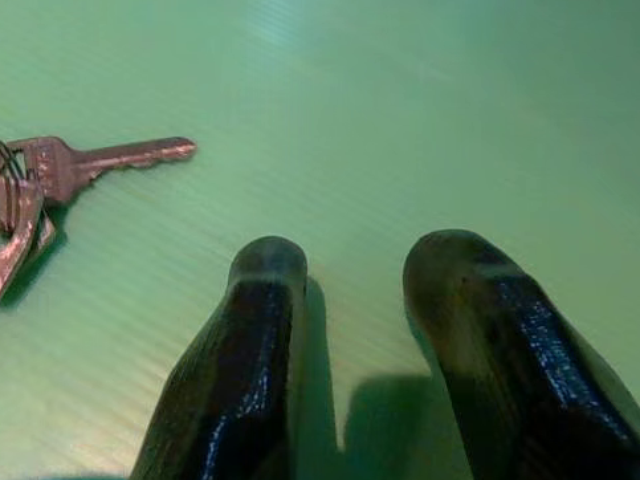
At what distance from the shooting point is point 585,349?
68 millimetres

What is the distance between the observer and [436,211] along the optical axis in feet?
0.43

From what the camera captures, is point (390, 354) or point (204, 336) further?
point (390, 354)

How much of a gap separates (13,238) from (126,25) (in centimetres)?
7.4

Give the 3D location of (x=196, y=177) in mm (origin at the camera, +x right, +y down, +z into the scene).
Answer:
(-30, -15, 130)

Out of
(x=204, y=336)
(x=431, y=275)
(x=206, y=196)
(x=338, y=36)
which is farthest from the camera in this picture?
(x=338, y=36)

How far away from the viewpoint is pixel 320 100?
0.487 feet

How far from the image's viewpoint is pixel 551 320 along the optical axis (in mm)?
70

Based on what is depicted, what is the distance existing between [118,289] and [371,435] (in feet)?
0.20

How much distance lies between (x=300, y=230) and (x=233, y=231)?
15 mm

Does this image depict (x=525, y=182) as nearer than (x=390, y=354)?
No

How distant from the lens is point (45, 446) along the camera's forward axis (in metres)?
0.10

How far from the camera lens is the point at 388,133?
0.477 feet

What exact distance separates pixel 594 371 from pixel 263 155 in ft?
0.31

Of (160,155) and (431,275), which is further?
(160,155)

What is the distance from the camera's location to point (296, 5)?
0.550 feet

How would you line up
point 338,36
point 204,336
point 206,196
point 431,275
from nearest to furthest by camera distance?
1. point 204,336
2. point 431,275
3. point 206,196
4. point 338,36

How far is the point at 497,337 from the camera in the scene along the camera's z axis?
69 mm

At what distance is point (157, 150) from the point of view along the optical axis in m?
0.13

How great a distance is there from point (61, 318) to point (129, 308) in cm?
1.4

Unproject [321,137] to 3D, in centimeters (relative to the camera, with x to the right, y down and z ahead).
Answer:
(0.0, -2.7, 14.1)

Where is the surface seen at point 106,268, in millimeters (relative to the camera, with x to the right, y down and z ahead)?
(-47, 6, 117)
